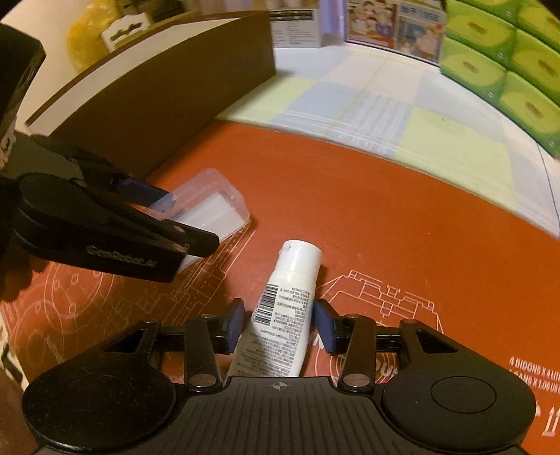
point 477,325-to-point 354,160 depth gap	9.6 centimetres
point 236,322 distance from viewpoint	11.2 centimetres
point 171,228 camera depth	13.2 centimetres
